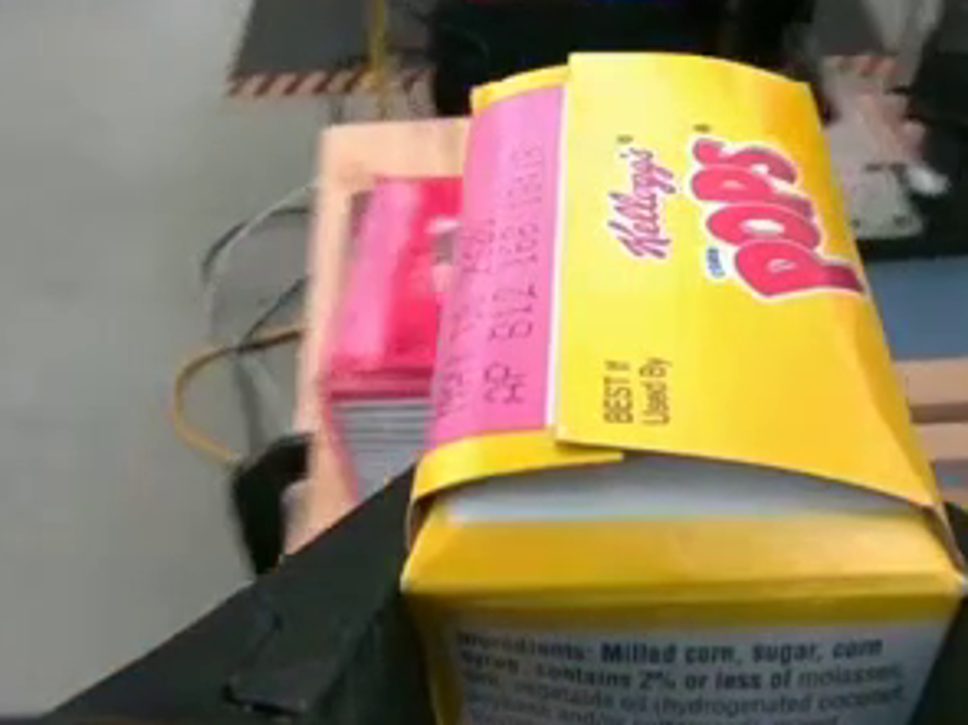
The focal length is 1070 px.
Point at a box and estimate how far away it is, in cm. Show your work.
Location: (684, 572)
Edges: (418, 475), (930, 475)
Span in pixels = 930 - 418 = 512 px
Actual span ~ 3.7 cm
Depth = focal length * actual span / span in pixels = 1070 * 3.7 / 512 = 7.7 cm
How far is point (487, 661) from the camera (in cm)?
7.7
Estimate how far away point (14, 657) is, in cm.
139.0
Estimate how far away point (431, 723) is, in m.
0.086
